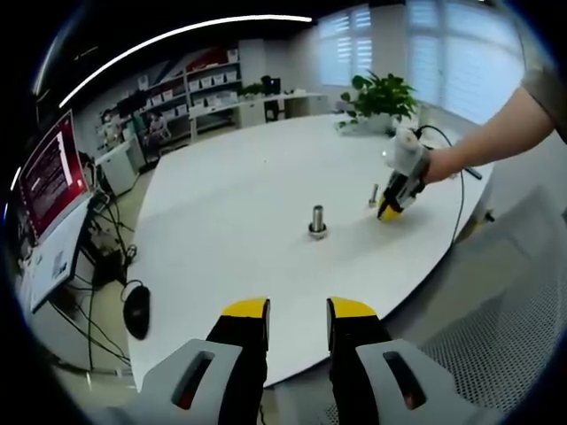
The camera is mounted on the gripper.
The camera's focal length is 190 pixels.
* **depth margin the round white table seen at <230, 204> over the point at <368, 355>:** 0.419 metres
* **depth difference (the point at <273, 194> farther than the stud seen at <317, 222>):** 0.143 metres
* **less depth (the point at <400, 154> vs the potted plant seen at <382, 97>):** the point at <400, 154>
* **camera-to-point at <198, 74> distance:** 3.471 metres
